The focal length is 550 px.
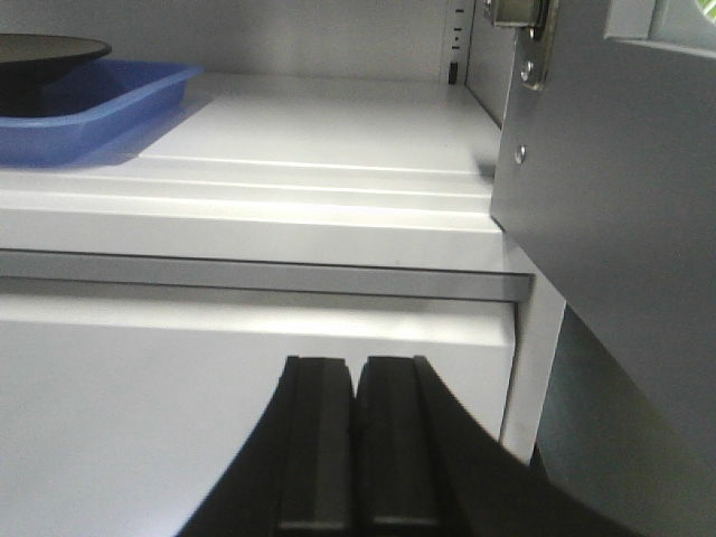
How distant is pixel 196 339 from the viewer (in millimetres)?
307

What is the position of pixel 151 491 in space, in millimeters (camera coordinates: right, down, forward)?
(-129, 152, 350)

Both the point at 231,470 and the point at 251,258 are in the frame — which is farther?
the point at 251,258

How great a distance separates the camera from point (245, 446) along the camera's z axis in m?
0.082

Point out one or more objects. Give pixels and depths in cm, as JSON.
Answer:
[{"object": "metal hinge", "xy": [526, 39], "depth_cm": 24.7}, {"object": "tray", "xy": [101, 107], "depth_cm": 33.6}]

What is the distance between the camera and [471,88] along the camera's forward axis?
2.041 ft

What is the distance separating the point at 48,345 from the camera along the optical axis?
30.9 centimetres

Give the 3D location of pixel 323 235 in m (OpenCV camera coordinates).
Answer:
(-0.017, -0.008, 0.284)

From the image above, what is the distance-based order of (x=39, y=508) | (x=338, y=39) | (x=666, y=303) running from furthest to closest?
(x=338, y=39), (x=39, y=508), (x=666, y=303)

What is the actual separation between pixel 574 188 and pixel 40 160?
28.1 centimetres

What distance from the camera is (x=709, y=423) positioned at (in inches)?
5.68

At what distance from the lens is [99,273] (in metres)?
0.300

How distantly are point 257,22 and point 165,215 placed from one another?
456mm

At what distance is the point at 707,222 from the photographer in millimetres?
147

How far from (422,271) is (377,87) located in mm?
385

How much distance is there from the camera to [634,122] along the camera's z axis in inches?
6.87

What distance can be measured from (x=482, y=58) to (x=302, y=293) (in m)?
0.376

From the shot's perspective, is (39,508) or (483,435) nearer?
(483,435)
